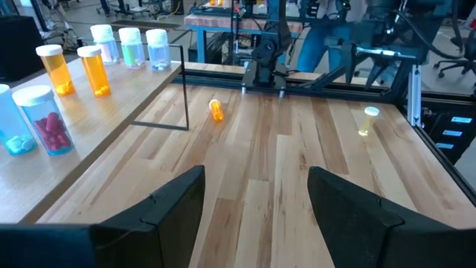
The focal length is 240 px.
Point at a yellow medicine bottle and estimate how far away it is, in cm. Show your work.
Pixel: (90, 51)
Opposite edges: (88, 46), (99, 96)
Span in the image = sqrt((99 - 88)^2 + (96 - 46)^2) = 51 px
Actual span ≈ 6.5 cm
Depth = focal length * actual span / span in the image = 240 * 6.5 / 51 = 30.6 cm
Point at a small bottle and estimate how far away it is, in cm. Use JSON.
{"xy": [50, 51], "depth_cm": 30.0}
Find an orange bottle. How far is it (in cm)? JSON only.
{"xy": [216, 106], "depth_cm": 57.9}
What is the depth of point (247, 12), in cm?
158.3
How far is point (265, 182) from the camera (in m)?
0.41
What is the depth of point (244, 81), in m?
0.69
